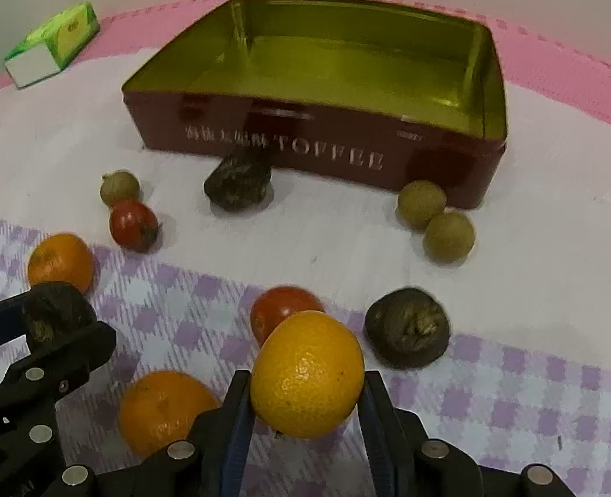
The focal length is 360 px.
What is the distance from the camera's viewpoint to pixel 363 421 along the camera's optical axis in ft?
0.33

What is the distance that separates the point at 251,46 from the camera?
1.023 feet

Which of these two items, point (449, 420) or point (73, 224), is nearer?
point (449, 420)

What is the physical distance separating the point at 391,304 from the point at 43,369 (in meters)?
0.14

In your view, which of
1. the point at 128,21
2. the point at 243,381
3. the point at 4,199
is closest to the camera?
the point at 243,381

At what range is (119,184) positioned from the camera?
0.641 ft

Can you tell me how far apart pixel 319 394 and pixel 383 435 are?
0.02 meters

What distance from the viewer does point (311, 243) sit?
0.18 metres

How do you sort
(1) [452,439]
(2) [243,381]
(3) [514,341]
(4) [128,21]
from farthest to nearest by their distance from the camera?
(4) [128,21] → (3) [514,341] → (1) [452,439] → (2) [243,381]

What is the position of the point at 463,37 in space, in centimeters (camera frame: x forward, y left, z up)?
(25.1, -13.3, 18.5)

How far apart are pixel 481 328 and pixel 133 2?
0.63 m

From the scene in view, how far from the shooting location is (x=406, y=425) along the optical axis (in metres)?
0.08

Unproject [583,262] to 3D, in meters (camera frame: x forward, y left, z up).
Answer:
(0.168, -0.165, -0.003)

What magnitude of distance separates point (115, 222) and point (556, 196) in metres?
0.27

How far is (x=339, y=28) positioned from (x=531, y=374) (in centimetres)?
30.9

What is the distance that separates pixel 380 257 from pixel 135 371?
0.438ft

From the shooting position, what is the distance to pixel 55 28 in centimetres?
33.6

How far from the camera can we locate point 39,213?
0.719 ft

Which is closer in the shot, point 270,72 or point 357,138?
point 357,138

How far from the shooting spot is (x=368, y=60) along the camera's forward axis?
11.14 inches

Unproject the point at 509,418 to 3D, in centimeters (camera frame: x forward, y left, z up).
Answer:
(12.9, -9.2, -7.3)

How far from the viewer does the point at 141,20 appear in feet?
1.35

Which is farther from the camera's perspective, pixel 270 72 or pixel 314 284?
pixel 270 72
